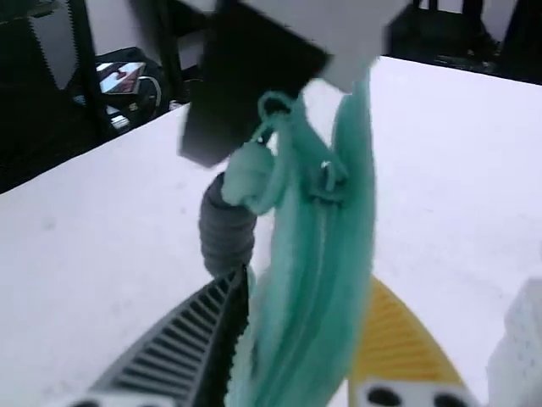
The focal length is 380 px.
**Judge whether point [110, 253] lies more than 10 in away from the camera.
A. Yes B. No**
A

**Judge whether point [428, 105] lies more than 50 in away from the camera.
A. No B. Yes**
A

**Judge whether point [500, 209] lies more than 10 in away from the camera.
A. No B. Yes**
B

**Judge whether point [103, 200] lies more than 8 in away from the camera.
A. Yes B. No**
A

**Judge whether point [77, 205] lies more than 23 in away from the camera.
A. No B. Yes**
A

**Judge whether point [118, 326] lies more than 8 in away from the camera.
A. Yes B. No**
A

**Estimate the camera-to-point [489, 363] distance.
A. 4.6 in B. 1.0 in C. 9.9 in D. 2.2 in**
C

